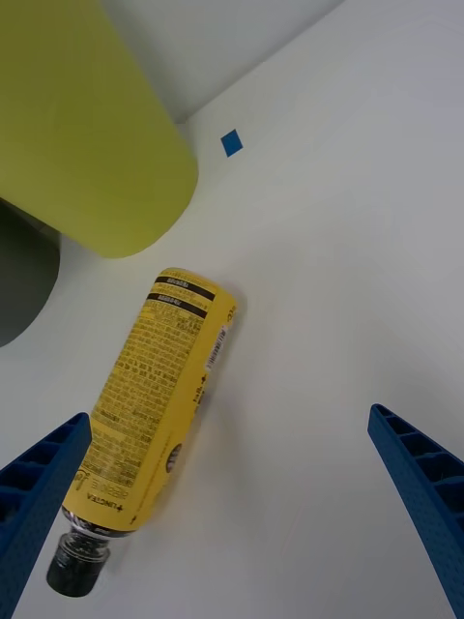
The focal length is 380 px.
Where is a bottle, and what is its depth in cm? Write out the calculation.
Pixel: (147, 407)
Opposite edges: (67, 595), (200, 277)
Size in the image = √((200 - 67)² + (595 - 277)²) = 345 px
Physical size ≈ 20.4 cm
Distance = focal length × physical size / size in the image = 380 × 20.4 / 345 = 22.5 cm
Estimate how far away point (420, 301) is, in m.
0.23
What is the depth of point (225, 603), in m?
0.21
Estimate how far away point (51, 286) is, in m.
0.45
